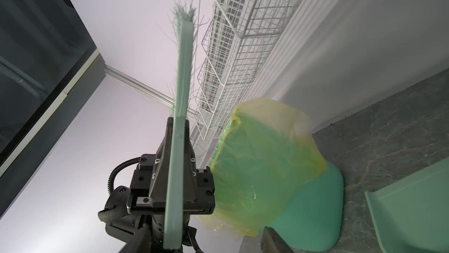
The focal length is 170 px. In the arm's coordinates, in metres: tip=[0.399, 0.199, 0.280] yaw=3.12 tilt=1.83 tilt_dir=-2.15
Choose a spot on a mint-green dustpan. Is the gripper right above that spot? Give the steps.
Mint-green dustpan: pixel (408, 206)
Where the gripper would land: below the image
Gap right in the image ≈ 0.112 m
Gap up in the image ≈ 0.146 m
Image right, in the arm's axes = (cos(yaw), sin(yaw)) = (cos(3.12), sin(3.12)) = (-1.000, 0.022)
Image up, in the arm's axes = (-sin(yaw), cos(yaw)) = (-0.022, -1.000)
Move = gap right × image right + gap up × image up = 0.112 × (-1.000, 0.022) + 0.146 × (-0.022, -1.000) = (-0.115, -0.144) m
New position = tip + move = (0.399, 0.199) + (-0.115, -0.144) = (0.284, 0.055) m
Length of the move = √((-0.115)² + (-0.144)²) = 0.184 m
Lined up (within 0.02 m)? 0.184 ≥ 0.02, so no
